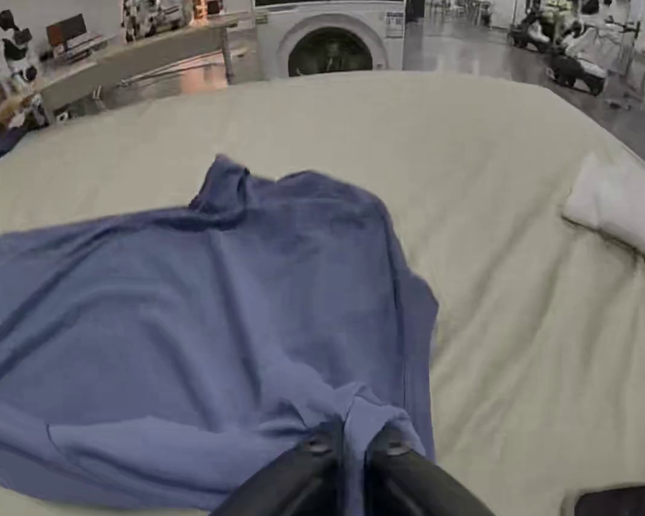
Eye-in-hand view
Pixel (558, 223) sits 348 millimeters from the camera.
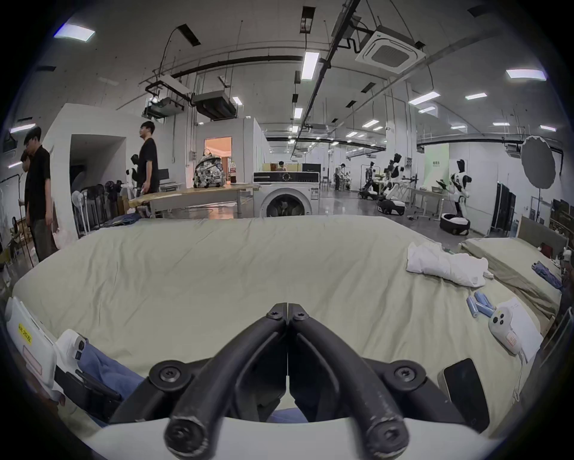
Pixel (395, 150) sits 5102 millimeters from the camera.
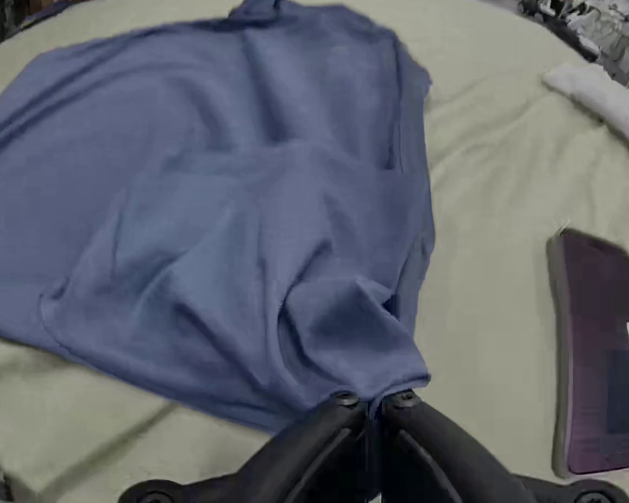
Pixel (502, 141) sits 212 millimeters from the camera.
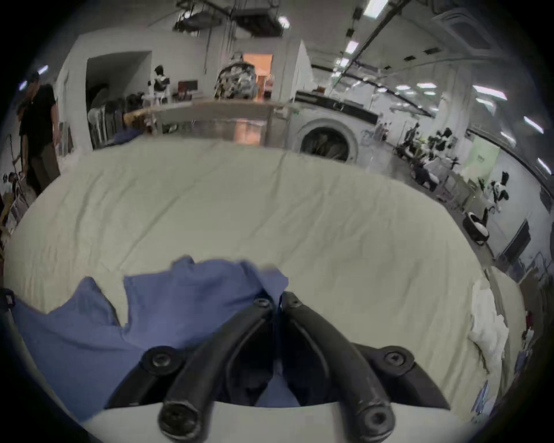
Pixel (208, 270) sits 178 millimeters from the camera.
